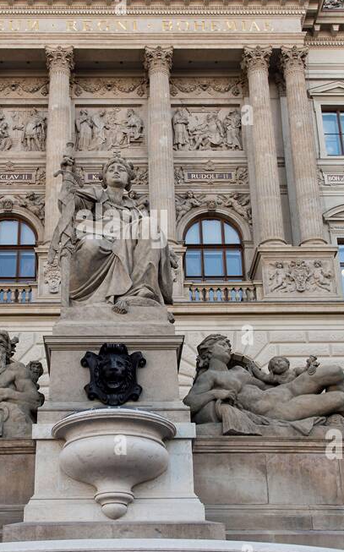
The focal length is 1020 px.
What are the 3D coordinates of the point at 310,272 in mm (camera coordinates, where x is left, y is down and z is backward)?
(-4180, -105, -31029)

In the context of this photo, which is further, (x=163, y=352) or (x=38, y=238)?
(x=38, y=238)

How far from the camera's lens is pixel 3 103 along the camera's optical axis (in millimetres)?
35841

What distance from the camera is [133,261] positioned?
11882mm

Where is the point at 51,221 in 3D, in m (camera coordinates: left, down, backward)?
(3.76, -1.71, -31.55)

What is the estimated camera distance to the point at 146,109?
35660 mm

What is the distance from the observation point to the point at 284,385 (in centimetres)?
1243

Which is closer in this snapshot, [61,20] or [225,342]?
[225,342]

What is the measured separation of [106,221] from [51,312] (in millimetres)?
17374

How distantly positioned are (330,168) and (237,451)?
25510 millimetres

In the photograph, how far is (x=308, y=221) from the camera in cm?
3283

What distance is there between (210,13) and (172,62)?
2244 mm

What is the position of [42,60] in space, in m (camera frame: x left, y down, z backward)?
(4.54, -7.57, -35.52)

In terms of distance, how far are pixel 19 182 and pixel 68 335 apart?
79.4 feet

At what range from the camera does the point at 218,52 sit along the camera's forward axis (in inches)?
1407

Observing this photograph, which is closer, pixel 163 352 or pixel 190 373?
pixel 163 352

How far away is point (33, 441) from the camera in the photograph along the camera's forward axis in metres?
10.8

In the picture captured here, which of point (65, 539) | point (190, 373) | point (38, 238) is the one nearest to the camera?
point (65, 539)

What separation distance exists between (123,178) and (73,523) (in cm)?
439

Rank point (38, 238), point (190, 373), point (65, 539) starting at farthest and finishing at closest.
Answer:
1. point (38, 238)
2. point (190, 373)
3. point (65, 539)

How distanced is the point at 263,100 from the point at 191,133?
2798mm

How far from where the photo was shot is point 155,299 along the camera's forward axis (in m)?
11.6

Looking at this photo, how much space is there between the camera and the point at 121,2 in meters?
35.4
